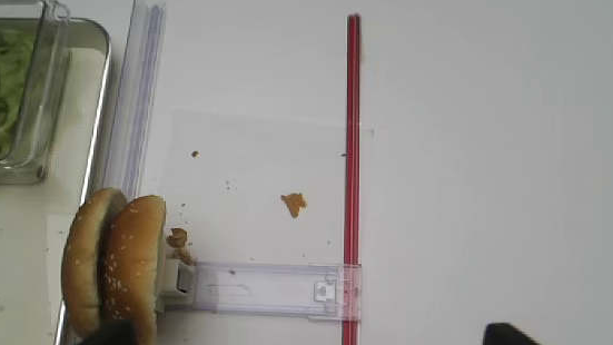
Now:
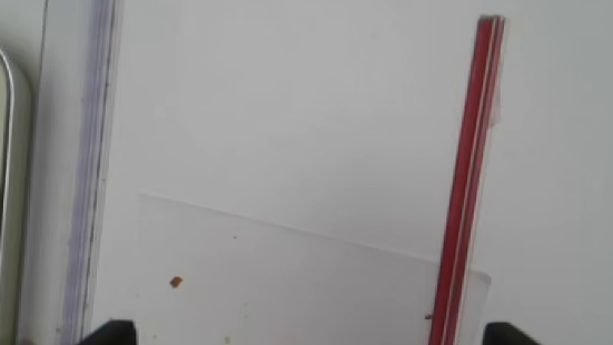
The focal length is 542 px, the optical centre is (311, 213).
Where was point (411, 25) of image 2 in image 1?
[315, 20]
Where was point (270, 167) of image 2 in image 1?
[248, 89]
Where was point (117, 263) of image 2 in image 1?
[158, 147]
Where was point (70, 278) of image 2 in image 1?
[129, 158]
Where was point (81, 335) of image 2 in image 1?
[134, 194]
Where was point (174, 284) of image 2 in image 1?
[193, 155]
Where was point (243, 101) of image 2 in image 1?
[231, 60]
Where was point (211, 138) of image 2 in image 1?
[214, 78]
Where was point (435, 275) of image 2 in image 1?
[344, 133]
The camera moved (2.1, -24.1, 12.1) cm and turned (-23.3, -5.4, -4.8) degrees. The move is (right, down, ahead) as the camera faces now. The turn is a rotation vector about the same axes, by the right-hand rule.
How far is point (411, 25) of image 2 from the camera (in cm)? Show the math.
In image 1: (315, 20)
Lens distortion: small
With the camera's turn undone = (315, 20) rotated by (23.3, 5.4, 4.8) degrees = (408, -290)
Parallax in y = -290 - 25 = -315 px
Pixels from centre = -290 - 213 = -503 px
Depth = (focal length × move down - pixels from centre × move ahead) / parallax = (542 × (-24.1) - (-503) × 12.1) / (-315) = (-13062.2 - (-6086.3)) / (-315) = -6975.9 / (-315) = 22.1 cm
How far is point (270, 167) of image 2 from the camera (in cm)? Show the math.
In image 1: (248, 89)
Lens distortion: small
With the camera's turn undone = (248, 89) rotated by (23.3, 5.4, 4.8) degrees = (316, -186)
Parallax in y = -186 - 167 = -353 px
Pixels from centre = -186 - 213 = -399 px
Depth = (focal length × move down - pixels from centre × move ahead) / parallax = (542 × (-24.1) - (-399) × 12.1) / (-353) = (-13062.2 - (-4827.9)) / (-353) = -8234.3 / (-353) = 23.3 cm
